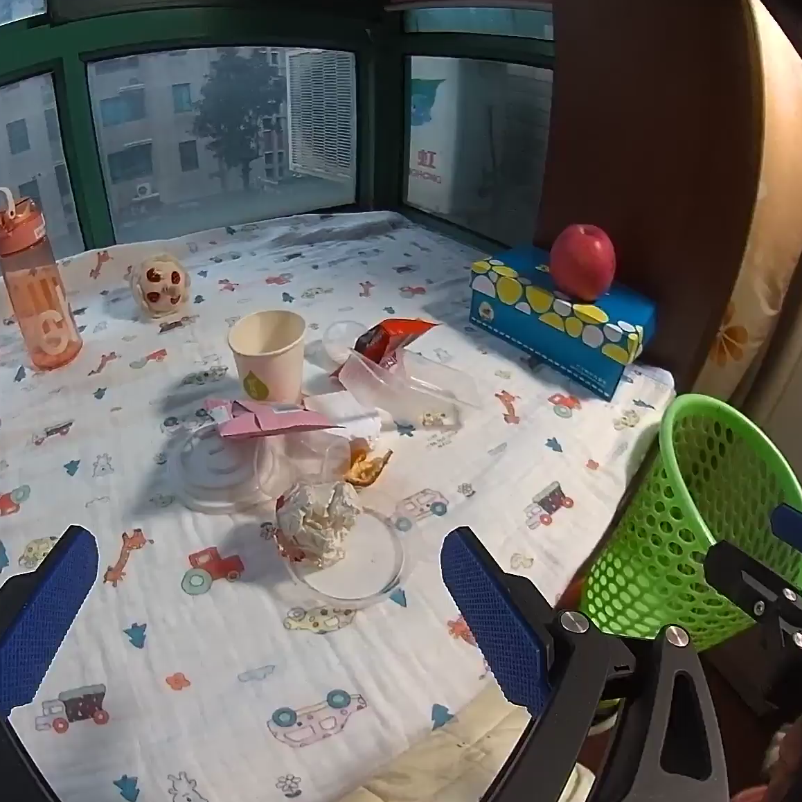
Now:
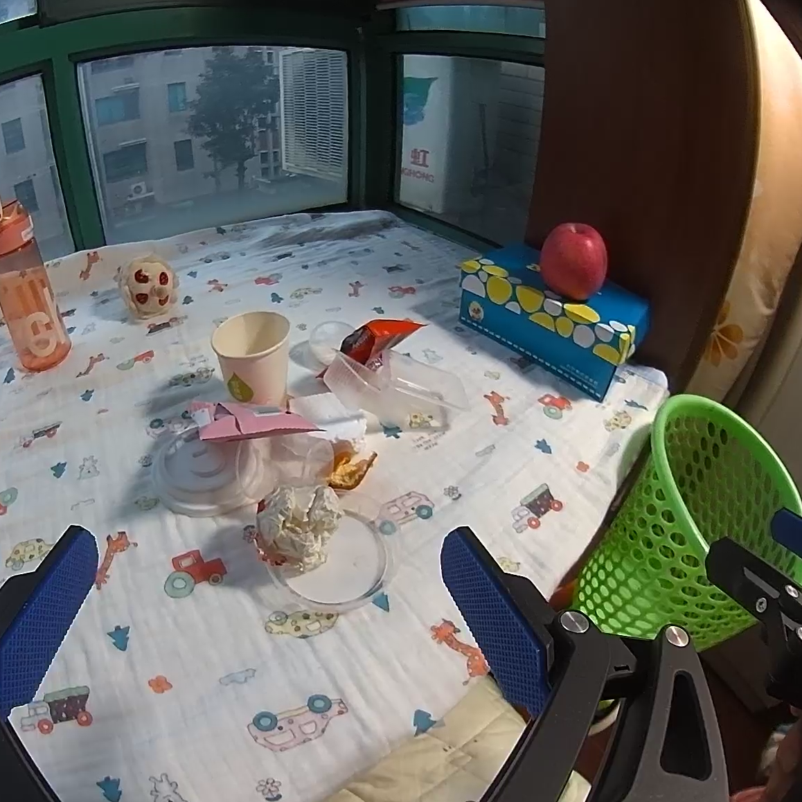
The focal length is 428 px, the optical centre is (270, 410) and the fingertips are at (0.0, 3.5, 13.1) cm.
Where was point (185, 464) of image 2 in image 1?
[201, 461]
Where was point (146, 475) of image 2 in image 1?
[162, 472]
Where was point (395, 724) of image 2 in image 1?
[414, 719]
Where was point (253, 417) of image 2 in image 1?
[273, 414]
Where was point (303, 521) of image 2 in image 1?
[323, 516]
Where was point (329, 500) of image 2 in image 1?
[349, 496]
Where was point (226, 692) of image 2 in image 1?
[245, 689]
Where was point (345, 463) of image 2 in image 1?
[360, 461]
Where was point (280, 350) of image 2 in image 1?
[295, 349]
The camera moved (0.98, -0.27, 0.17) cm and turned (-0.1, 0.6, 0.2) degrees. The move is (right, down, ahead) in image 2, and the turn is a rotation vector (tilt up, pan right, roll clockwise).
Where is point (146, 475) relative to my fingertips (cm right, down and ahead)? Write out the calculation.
Match in image 1: (162, 472)
Lens distortion: too large to triangulate
Depth by eye ≈ 35.3 cm
Right of the camera ≈ -10.6 cm
Down from the camera ≈ 5.6 cm
From the fingertips = (right, down, depth) - fingertips = (-10.6, 5.6, 35.3) - (0.0, 3.5, 13.1) = (-10.6, 2.1, 22.2) cm
If I closed now, would that point be between the fingertips? no
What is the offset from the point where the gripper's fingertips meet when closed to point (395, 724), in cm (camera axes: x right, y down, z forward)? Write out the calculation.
Match in image 1: (414, 719)
Lens distortion: too large to triangulate
Depth by eye ≈ 18.7 cm
Right of the camera ≈ 7.1 cm
Down from the camera ≈ 17.9 cm
From the fingertips = (right, down, depth) - fingertips = (7.1, 17.9, 18.7) - (0.0, 3.5, 13.1) = (7.1, 14.4, 5.6) cm
If I closed now, would that point be between the fingertips? no
